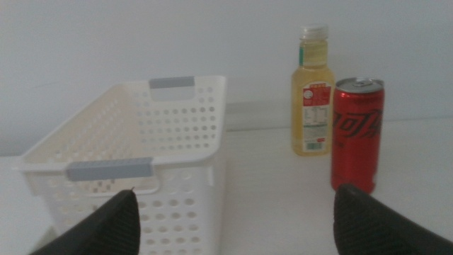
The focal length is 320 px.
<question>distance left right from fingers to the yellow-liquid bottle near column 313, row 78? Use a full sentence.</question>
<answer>The side offset from the fingertips to the yellow-liquid bottle near column 313, row 78 works out to 12.4 cm right.</answer>
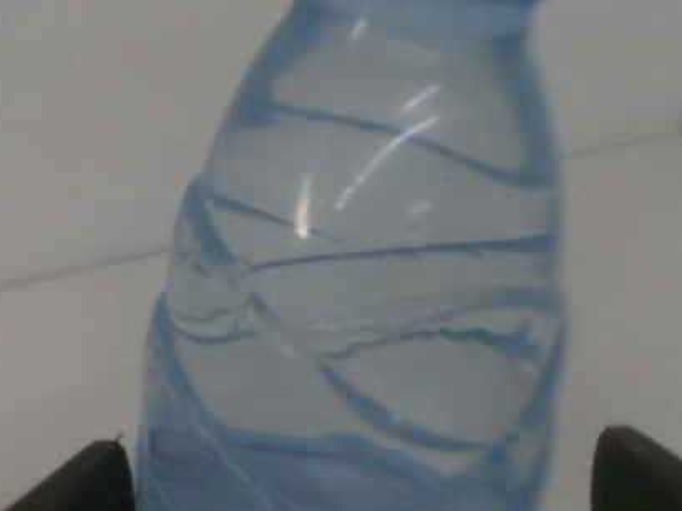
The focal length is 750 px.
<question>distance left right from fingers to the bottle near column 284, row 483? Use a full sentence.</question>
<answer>The side offset from the fingertips to the bottle near column 284, row 483 works out to 2.0 cm left.</answer>
